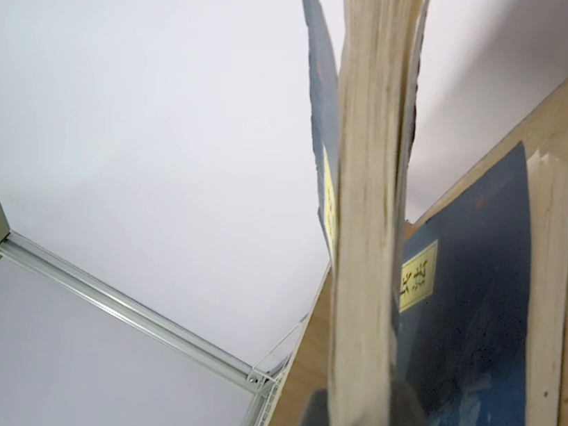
Operator: Estimate how far from the lens the spot at <163, 44> is.
1: 25 centimetres
2: 41 centimetres
3: 106 centimetres
4: 66 centimetres
Robot: 2
Operator: how far away is the spot at <240, 238> from the camera in this shot
1: 61 centimetres
2: 29 centimetres
3: 13 centimetres
4: 129 centimetres
Robot: 1
Operator: Based on this photo, what's the distance between the spot at <350, 390> and the spot at <232, 210>?
1: 93 centimetres
2: 49 centimetres
Robot: 2
Operator: Estimate depth: the spot at <350, 390>.
1: 1 centimetre
2: 8 centimetres
3: 2 centimetres
4: 4 centimetres
Robot: 2
